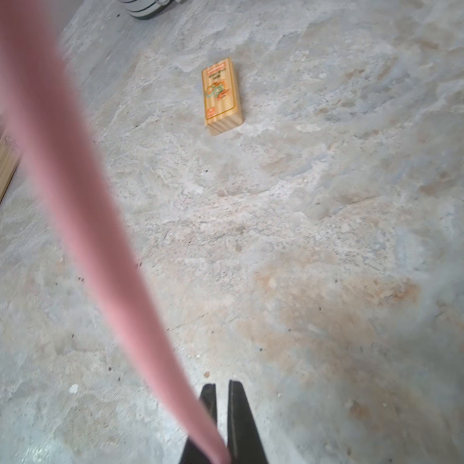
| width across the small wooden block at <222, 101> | 3.1 cm. |
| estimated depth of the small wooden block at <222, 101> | 21.5 cm. |
